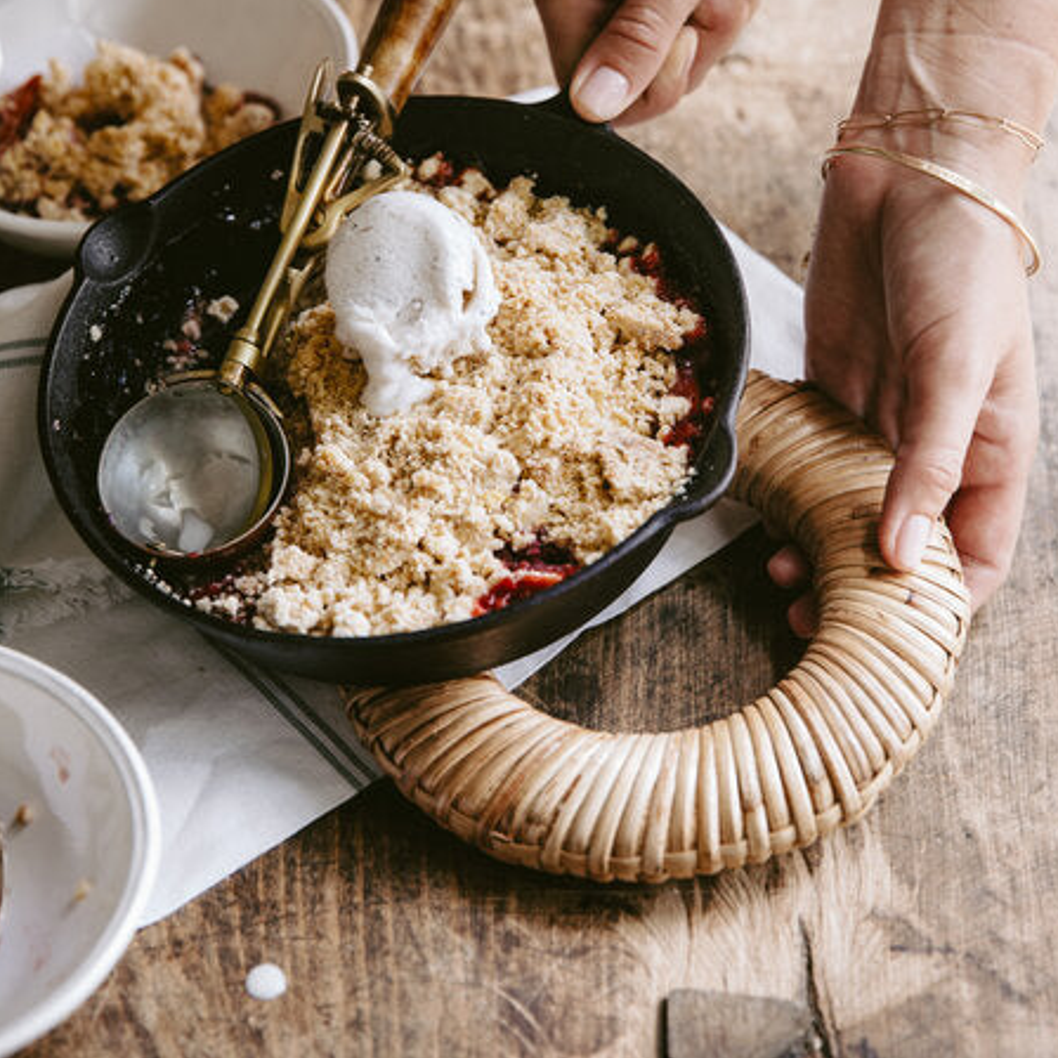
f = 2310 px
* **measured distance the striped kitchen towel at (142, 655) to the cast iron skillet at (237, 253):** 13.3 centimetres
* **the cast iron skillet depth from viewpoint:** 74.9 centimetres
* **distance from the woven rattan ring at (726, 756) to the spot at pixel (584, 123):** 21.0 centimetres
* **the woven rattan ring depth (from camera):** 64.0 centimetres
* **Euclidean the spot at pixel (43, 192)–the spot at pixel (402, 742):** 25.8 centimetres
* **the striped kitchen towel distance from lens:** 70.5 centimetres
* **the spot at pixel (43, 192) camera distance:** 80.8 centimetres
